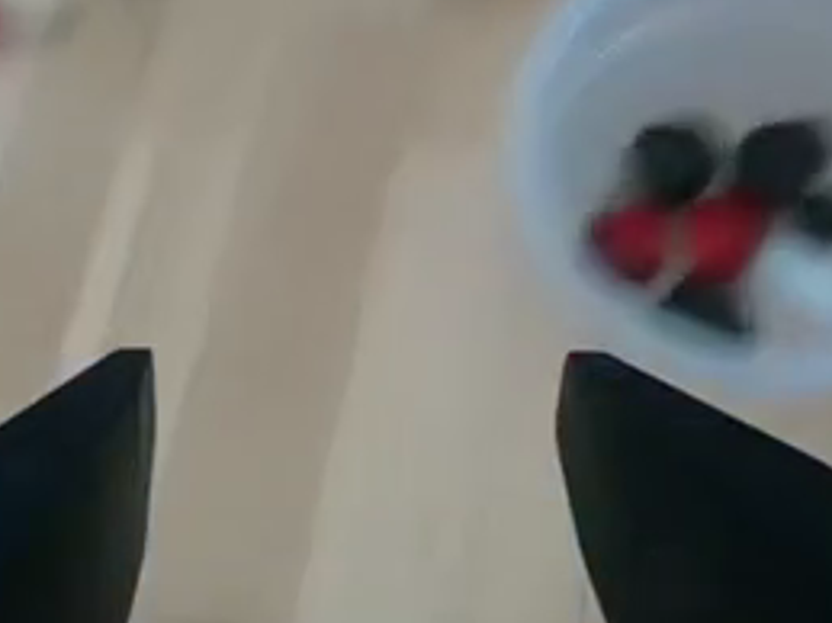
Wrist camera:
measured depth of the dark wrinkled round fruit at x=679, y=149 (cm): 28.2
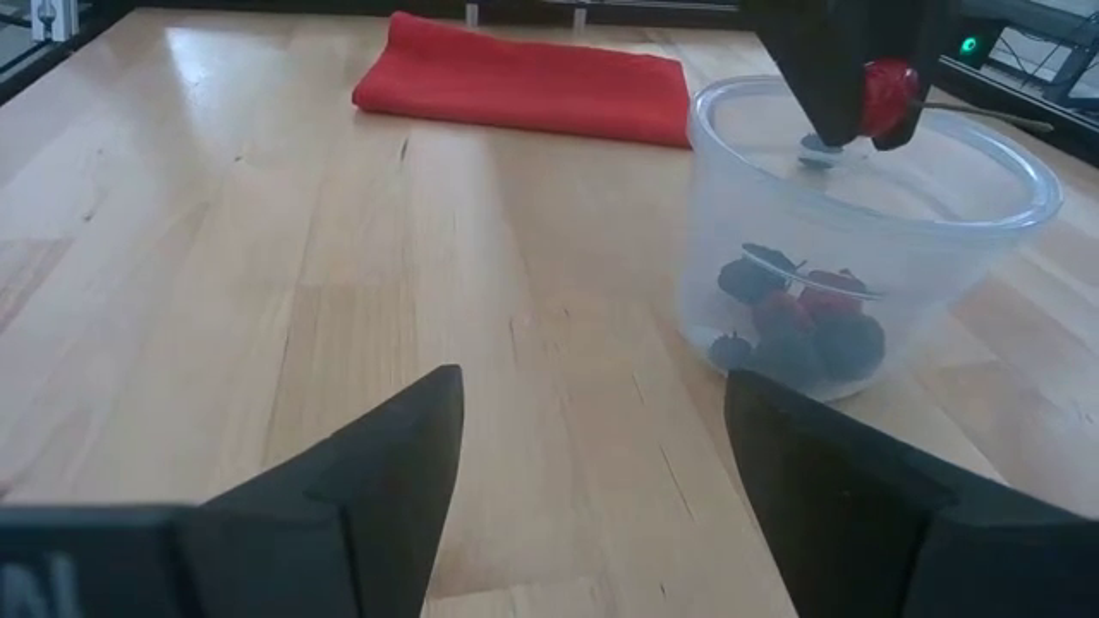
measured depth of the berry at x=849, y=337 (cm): 18.3
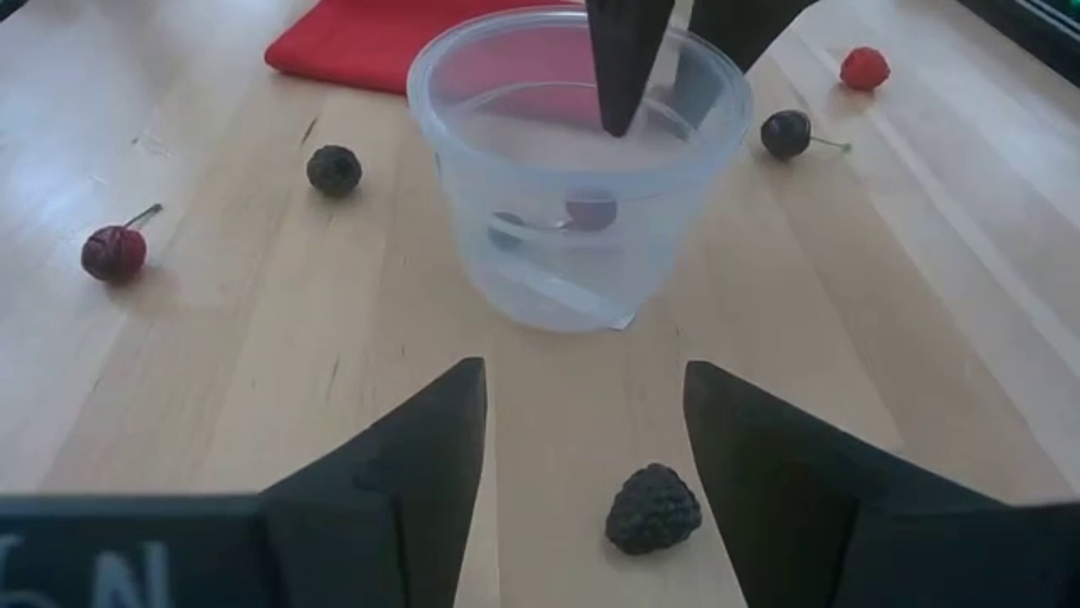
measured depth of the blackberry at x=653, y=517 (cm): 16.0
